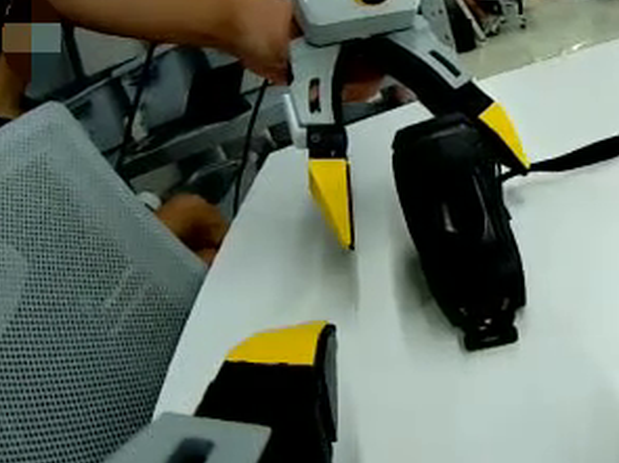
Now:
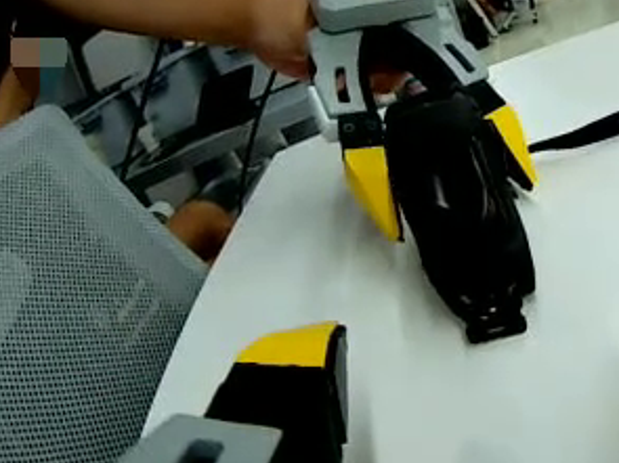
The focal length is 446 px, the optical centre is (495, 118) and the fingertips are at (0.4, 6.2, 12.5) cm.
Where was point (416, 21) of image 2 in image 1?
[398, 33]
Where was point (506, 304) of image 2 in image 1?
[499, 317]
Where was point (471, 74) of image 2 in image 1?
[457, 77]
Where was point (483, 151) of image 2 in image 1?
[483, 178]
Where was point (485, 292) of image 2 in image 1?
[481, 305]
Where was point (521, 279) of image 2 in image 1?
[514, 294]
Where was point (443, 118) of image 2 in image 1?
[451, 149]
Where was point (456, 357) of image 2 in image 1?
[453, 363]
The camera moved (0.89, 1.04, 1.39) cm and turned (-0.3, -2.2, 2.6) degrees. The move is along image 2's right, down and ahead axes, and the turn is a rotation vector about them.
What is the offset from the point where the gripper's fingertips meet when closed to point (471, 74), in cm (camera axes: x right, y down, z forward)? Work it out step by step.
In image 1: (457, 77)
Lens distortion: small
With the camera's turn undone = (457, 77) rotated by (0.3, 2.2, -2.6) degrees = (472, 76)
Disparity in y = 76 - 74 = 2 px, too small to triangulate
Estimated depth ≈ 27.0 cm
Right of the camera = (x - centre x) · depth / focal length = (471 - 495) · 27.0 / 446 = -1.5 cm
Down from the camera = (y - centre y) · depth / focal length = (74 - 118) · 27.0 / 446 = -2.7 cm
From the fingertips = (right, down, depth) - fingertips = (-1.5, -2.7, 27.0) - (0.4, 6.2, 12.5) = (-1.9, -8.9, 14.5) cm
Between the fingers? no
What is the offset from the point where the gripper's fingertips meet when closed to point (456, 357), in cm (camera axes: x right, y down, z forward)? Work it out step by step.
In image 1: (453, 363)
Lens distortion: large, but it mostly cancels out here
With the camera's turn undone = (453, 363) rotated by (0.3, 2.2, -2.6) degrees = (481, 361)
Disparity in x = 481 - 456 = 25 px
Pixels from centre = 481 - 495 = -14 px
Depth = (focal length · move right - pixels from centre · move ahead) / disparity = (446 · 0.89 - (-14) · 1.39) / 25 = (396.94 - (-19.46)) / 25 = 416.4 / 25 = 16.7 cm
Right of the camera ≈ -1.6 cm
Down from the camera ≈ 10.0 cm
From the fingertips = (right, down, depth) - fingertips = (-1.6, 10.0, 16.7) - (0.4, 6.2, 12.5) = (-2.0, 3.8, 4.2) cm
Between the fingers? no
